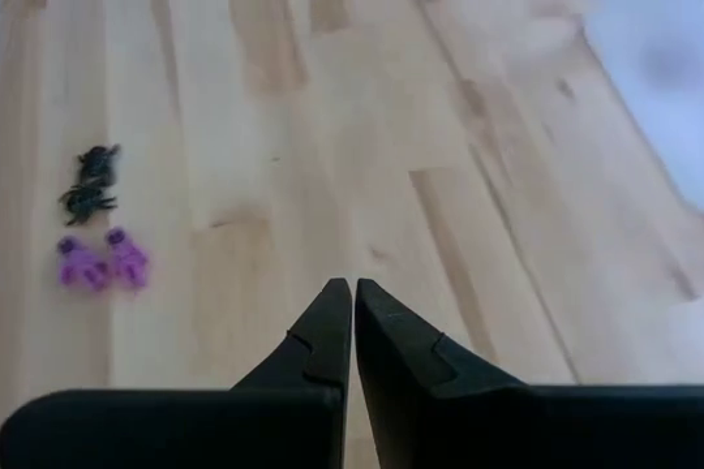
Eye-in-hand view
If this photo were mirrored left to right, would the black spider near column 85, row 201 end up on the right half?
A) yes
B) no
A
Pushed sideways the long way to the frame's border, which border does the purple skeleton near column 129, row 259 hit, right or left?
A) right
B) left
A
